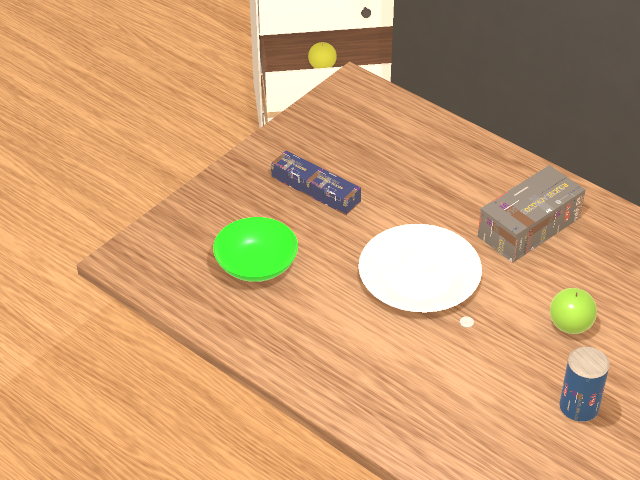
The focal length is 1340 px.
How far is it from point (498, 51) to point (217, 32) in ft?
5.71

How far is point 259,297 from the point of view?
2.42 meters

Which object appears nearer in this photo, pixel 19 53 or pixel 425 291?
pixel 425 291

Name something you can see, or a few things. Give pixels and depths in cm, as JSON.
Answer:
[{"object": "can", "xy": [584, 384], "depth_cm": 214.4}, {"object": "box", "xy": [530, 213], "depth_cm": 246.3}]

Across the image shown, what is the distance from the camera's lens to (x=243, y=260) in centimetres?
247.9

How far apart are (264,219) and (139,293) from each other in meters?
0.27

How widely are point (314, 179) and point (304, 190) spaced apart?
35 mm

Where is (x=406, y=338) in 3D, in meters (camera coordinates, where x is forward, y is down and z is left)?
(2.347, 0.173, -0.152)

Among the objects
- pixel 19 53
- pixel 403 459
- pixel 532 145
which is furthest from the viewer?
pixel 19 53

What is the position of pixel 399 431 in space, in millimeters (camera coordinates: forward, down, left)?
(2203, 316, -131)

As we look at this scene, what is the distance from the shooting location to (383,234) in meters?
2.50

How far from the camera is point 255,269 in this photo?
2.46 m

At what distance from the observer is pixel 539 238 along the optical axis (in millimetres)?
2494

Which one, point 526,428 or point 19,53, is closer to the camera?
point 526,428

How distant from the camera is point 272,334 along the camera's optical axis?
92.70 inches

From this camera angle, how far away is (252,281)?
95.22 inches

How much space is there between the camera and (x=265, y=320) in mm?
2378
